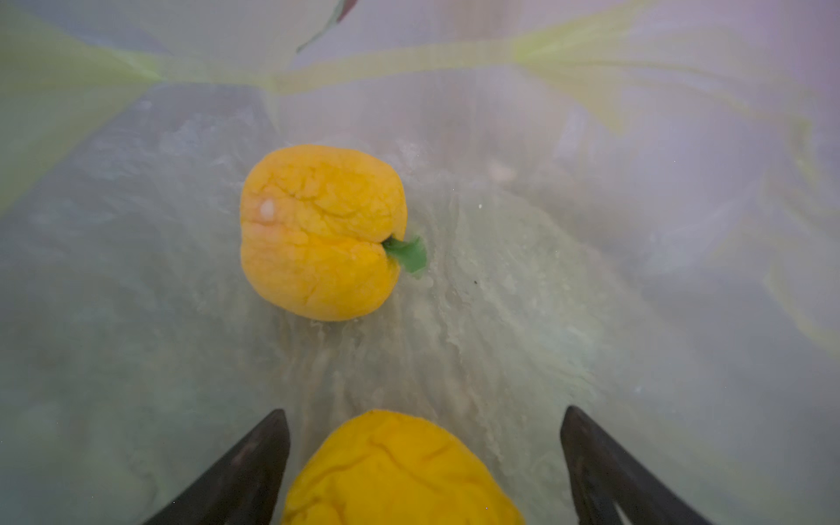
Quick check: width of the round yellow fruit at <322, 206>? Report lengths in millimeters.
About 49 mm.
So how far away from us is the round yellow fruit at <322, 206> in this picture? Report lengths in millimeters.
About 100 mm.
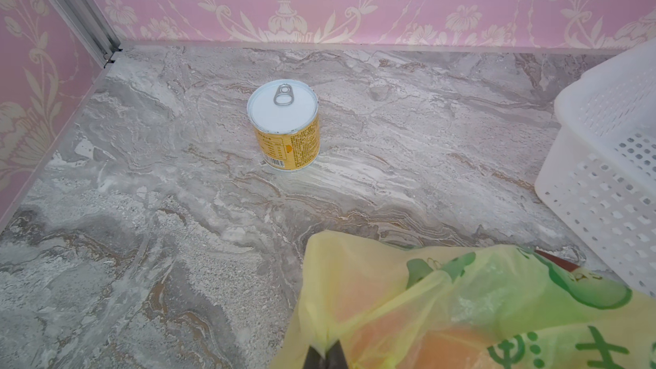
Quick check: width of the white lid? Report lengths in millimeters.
About 74 mm.
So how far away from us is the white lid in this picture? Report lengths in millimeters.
About 275 mm.
